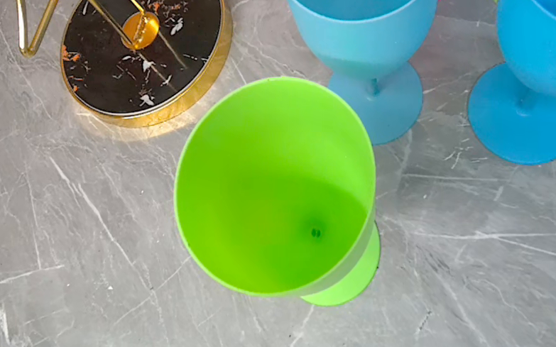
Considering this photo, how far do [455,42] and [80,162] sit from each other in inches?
12.72

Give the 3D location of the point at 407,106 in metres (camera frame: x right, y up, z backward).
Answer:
(0.098, 0.049, -0.356)

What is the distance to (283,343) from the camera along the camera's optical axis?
338 mm

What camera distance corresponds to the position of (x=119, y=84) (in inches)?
15.80

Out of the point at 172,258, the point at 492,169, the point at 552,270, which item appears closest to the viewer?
the point at 552,270

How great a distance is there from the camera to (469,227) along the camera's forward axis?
1.075ft

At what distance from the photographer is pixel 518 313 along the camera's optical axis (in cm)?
30.8

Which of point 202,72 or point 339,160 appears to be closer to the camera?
point 339,160

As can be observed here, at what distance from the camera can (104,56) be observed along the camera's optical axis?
16.24 inches

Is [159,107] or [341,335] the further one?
[159,107]

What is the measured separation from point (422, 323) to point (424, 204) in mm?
74

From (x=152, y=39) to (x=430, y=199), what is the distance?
259mm

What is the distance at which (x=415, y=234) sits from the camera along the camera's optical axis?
0.335 meters

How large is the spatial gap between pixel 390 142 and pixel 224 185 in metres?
0.169

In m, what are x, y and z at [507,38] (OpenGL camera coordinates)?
(0.112, 0.062, -0.224)

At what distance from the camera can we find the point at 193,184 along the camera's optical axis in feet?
0.685

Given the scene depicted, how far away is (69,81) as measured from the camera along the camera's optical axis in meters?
0.415

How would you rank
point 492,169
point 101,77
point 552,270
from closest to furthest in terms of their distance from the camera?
point 552,270 → point 492,169 → point 101,77

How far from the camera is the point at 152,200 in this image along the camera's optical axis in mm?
389

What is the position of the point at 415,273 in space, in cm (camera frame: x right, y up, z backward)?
(9.3, -6.1, -32.9)

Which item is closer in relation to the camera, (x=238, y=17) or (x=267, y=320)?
(x=267, y=320)

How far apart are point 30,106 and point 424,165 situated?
351 millimetres

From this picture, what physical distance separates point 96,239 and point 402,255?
0.772ft
